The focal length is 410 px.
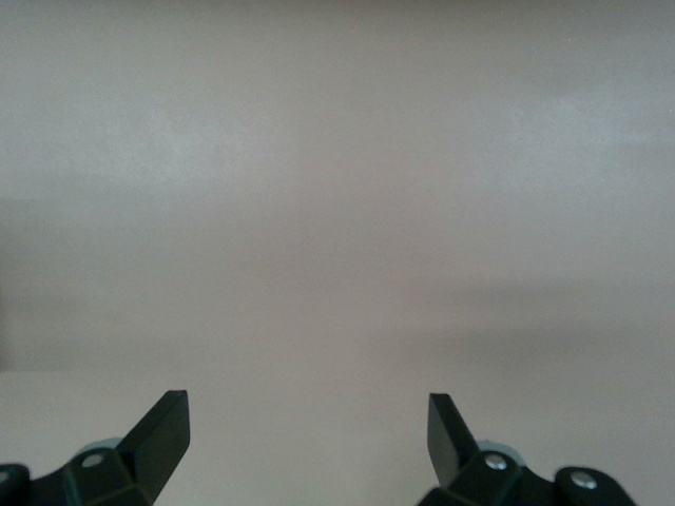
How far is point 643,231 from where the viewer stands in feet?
1.856

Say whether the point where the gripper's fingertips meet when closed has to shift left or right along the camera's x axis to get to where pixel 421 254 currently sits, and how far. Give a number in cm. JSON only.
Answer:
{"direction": "right", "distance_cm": 12.4}

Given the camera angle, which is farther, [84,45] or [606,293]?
[606,293]

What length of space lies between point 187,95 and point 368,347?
1.404 feet

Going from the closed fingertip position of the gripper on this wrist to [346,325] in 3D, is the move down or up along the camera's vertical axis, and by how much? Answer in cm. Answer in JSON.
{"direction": "down", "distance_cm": 4.1}

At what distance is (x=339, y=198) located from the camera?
56.1cm

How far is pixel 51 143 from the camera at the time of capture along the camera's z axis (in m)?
0.552

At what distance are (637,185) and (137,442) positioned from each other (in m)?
0.661

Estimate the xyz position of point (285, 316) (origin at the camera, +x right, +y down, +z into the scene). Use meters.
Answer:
(-0.078, 0.089, 0.583)

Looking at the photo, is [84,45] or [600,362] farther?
[600,362]

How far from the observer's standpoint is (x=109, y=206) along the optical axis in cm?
56.3

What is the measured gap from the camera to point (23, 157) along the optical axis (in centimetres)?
55.5

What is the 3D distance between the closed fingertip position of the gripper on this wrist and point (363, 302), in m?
0.418

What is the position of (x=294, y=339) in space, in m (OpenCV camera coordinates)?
(-0.065, 0.123, 0.587)

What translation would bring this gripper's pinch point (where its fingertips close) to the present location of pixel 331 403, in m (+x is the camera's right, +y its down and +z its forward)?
(-0.002, 0.159, 0.435)

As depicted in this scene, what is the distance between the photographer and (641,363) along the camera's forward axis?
59.0 cm

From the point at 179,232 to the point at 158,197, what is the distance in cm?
5.5

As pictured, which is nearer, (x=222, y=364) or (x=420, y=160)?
(x=420, y=160)

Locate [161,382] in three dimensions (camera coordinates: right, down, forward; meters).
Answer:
(-0.262, 0.187, 0.595)

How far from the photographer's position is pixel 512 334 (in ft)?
1.919

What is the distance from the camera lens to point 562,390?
1.953ft

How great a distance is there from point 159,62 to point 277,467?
0.600m

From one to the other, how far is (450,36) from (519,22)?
9.2cm

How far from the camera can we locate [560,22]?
1.744ft

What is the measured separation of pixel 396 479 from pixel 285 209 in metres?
0.436
